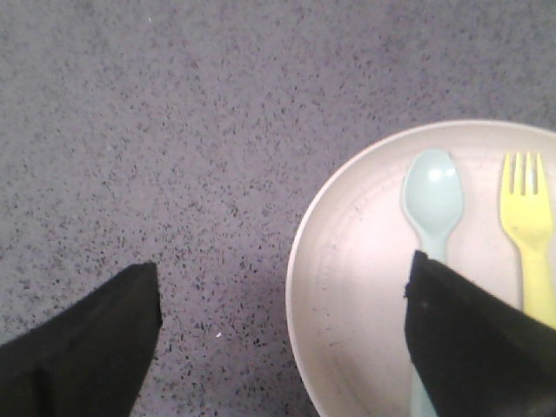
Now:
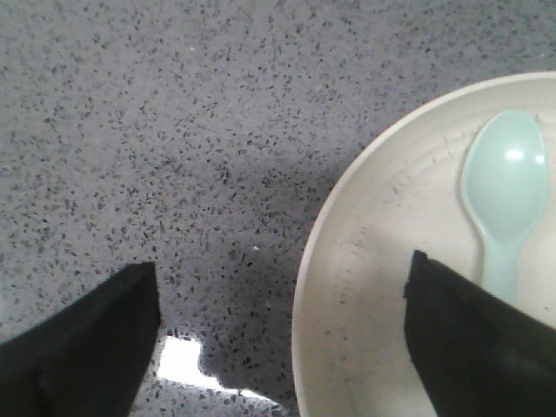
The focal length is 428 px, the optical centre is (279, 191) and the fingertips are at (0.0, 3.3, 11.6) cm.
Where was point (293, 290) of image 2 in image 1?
[286, 281]
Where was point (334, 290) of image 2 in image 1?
[317, 280]
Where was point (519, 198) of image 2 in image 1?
[443, 206]
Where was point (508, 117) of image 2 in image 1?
[429, 154]
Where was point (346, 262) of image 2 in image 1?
[325, 260]
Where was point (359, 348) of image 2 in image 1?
[339, 321]
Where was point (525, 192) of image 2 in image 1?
[447, 203]
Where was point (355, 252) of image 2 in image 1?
[331, 252]
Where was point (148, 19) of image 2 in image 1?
[176, 111]
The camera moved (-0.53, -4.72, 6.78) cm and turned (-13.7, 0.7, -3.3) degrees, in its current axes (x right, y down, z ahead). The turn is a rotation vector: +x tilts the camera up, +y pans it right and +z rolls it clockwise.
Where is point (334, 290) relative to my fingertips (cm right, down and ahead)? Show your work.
Same point in image 1: (317, 280)
Lens distortion: small
Without the rotation = (317, 280) rotated by (13.7, -0.7, 3.3) degrees = (309, 178)
Shift in y = 178 - 290 = -112 px
Pixels from centre = 178 - 191 = -13 px
Depth = (focal length * move down - pixels from centre * move ahead) / shift = (428 * (-4.72) - (-13) * 6.78) / (-112) = (-2020.16 - (-88.14)) / (-112) = -1932.02 / (-112) = 17.3 cm
Right of the camera = (x - centre x) * depth / focal length = (334 - 279) * 17.3 / 428 = 2.2 cm
Down from the camera = (y - centre y) * depth / focal length = (290 - 191) * 17.3 / 428 = 4.0 cm
From the fingertips = (right, down, depth) - fingertips = (2.2, 4.0, 17.3) - (0.0, 3.3, 11.6) = (2.2, 0.7, 5.7) cm
Would the fingertips close on that exact spot? no
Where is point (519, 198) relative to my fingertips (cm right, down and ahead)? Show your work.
Same point in image 1: (443, 206)
Lens distortion: small
Without the rotation = (443, 206) rotated by (13.7, -0.7, 3.3) degrees = (442, 112)
Shift in y = 112 - 198 = -86 px
Pixels from centre = 112 - 191 = -79 px
Depth = (focal length * move down - pixels from centre * move ahead) / shift = (428 * (-4.72) - (-79) * 6.78) / (-86) = (-2020.16 - (-535.62)) / (-86) = -1484.54 / (-86) = 17.3 cm
Right of the camera = (x - centre x) * depth / focal length = (519 - 279) * 17.3 / 428 = 9.7 cm
Down from the camera = (y - centre y) * depth / focal length = (198 - 191) * 17.3 / 428 = 0.3 cm
From the fingertips = (right, down, depth) - fingertips = (9.7, 0.3, 17.3) - (0.0, 3.3, 11.6) = (9.7, -3.0, 5.7) cm
Would the fingertips close on that exact spot? no
